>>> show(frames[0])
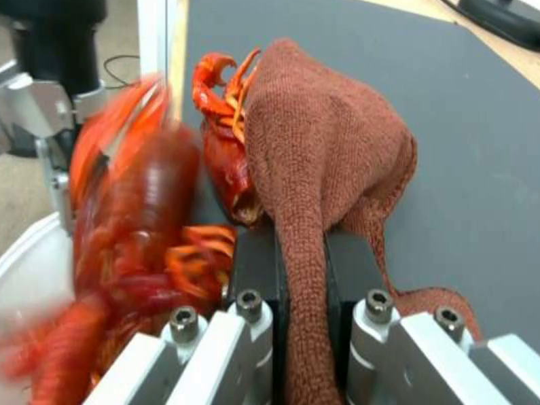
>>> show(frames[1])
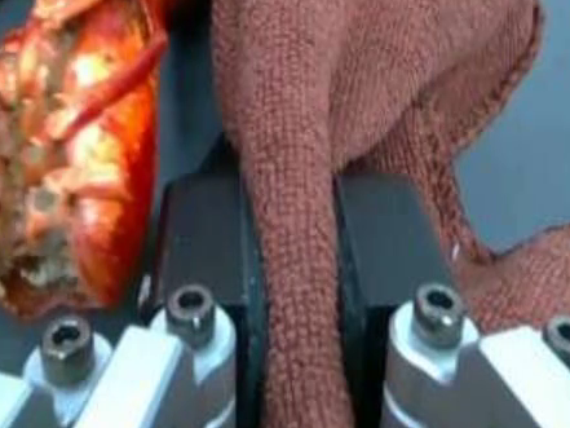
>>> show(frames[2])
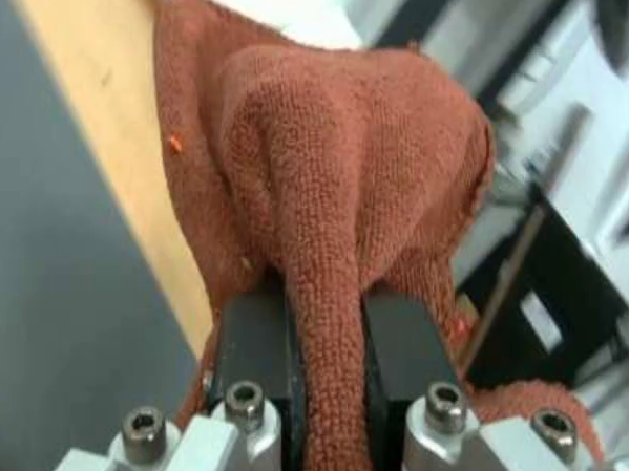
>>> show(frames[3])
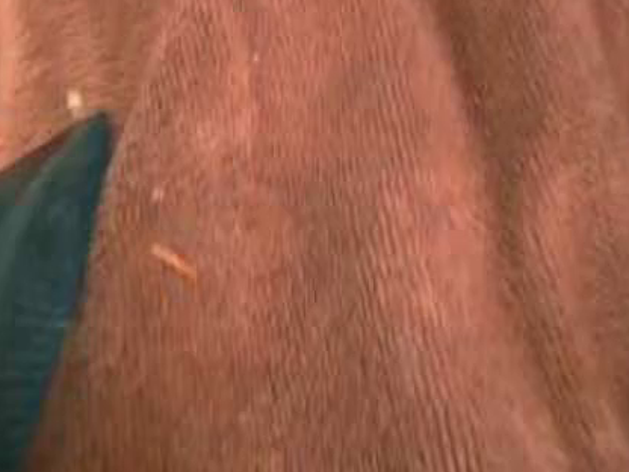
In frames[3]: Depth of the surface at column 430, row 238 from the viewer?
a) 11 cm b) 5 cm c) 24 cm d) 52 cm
a
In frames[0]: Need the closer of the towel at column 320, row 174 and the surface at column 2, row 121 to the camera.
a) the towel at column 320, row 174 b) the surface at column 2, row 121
a
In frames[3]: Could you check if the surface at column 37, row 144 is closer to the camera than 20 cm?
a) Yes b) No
a
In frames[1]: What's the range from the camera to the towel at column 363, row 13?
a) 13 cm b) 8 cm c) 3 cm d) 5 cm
a
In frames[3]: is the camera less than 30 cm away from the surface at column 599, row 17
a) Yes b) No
a
